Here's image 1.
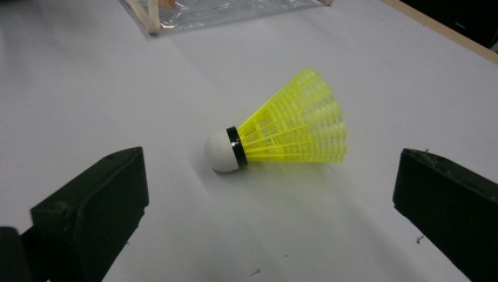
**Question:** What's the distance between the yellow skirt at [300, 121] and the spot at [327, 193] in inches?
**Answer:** 2.3

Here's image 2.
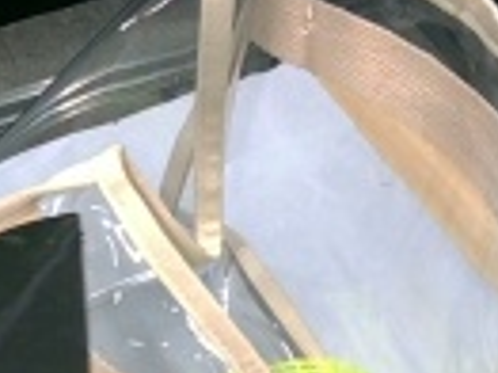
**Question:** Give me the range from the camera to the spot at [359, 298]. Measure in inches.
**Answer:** 15.5

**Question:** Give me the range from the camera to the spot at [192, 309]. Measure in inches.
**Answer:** 10.5

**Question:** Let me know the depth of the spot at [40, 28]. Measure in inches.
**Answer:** 54.7

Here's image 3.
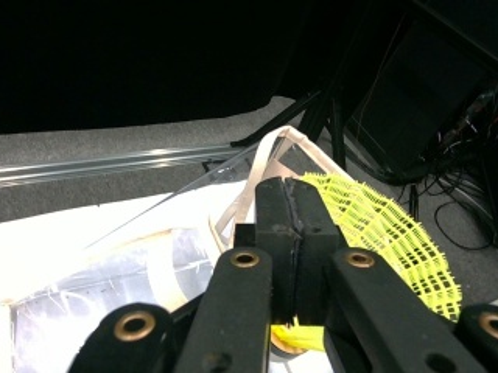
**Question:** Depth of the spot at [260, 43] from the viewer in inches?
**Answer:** 47.4

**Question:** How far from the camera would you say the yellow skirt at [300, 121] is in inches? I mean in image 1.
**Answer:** 5.6

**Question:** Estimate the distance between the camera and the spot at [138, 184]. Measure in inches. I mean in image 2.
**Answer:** 11.2

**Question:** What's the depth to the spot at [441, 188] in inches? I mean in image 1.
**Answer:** 2.8

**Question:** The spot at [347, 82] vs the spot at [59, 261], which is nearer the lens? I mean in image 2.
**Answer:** spot at [59, 261]

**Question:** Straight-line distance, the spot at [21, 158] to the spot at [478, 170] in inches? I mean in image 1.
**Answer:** 12.8

